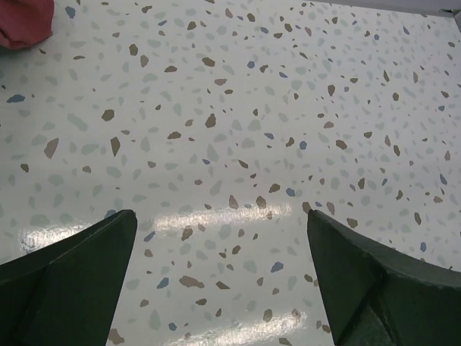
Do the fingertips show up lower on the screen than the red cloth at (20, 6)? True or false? true
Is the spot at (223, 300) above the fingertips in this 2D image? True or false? false
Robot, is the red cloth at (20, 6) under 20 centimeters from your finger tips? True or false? false
